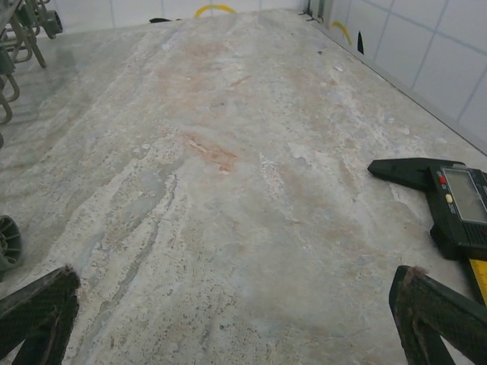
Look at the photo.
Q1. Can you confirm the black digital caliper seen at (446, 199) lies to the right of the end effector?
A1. Yes.

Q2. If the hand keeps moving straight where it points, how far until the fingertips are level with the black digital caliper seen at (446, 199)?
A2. Approx. 80 millimeters.

